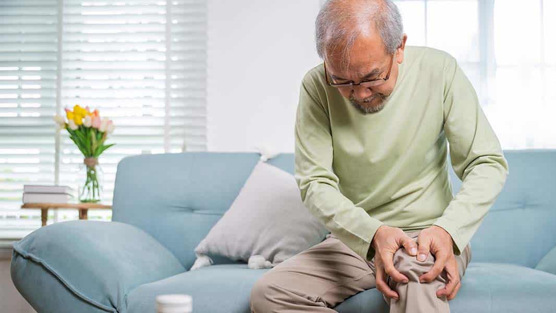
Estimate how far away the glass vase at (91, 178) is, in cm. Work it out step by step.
Edge pixels: (91, 157), (89, 203)
True size ≈ 23.6 cm
Apparent size = sqrt((91 - 89)^2 + (203 - 157)^2) = 46 px
Focal length ≈ 590 px
Distance from the camera = focal length * true size / apparent size = 590 * 23.6 / 46 = 302.7 cm
